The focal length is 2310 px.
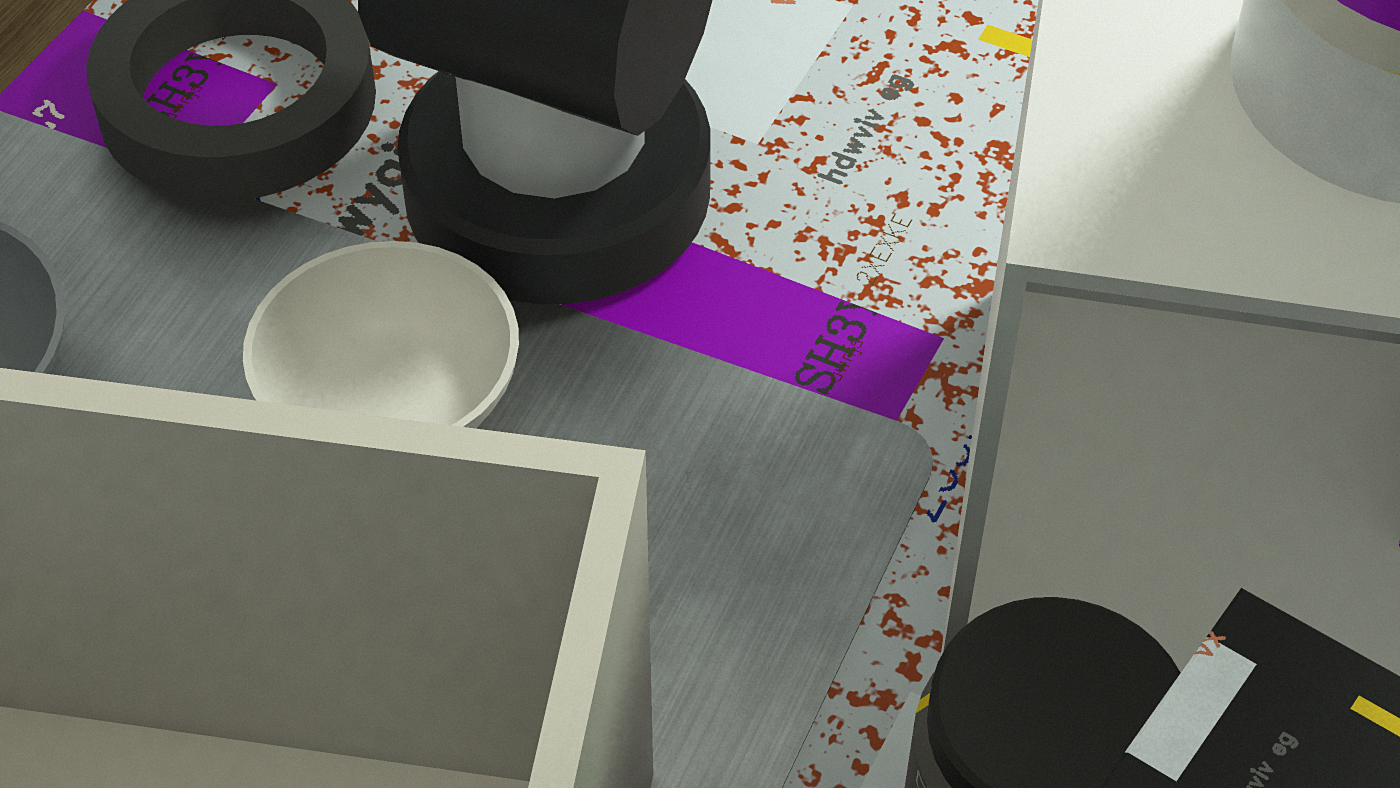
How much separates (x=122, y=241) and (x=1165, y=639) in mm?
411

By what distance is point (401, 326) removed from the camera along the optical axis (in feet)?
2.75

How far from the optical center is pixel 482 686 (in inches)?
26.98

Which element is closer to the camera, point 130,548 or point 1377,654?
point 130,548

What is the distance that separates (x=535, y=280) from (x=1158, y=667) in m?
0.30

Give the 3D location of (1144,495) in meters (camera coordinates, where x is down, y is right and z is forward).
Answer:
(0.035, 0.153, 0.795)

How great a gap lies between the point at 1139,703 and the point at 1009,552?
164mm

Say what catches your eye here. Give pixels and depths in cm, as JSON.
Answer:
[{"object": "bowl", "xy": [385, 336], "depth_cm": 83.8}]

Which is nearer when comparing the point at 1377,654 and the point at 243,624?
the point at 243,624

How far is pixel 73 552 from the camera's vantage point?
0.66 metres

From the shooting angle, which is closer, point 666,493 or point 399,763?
point 399,763

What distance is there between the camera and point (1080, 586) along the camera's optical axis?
2.531 ft

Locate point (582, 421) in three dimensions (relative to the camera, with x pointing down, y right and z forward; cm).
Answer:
(1.0, -4.2, 81.9)

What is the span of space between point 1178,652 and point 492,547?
252 millimetres

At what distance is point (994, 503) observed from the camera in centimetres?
79.2

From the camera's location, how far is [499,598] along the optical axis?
2.119ft

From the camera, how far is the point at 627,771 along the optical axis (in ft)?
2.14

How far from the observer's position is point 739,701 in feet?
2.46
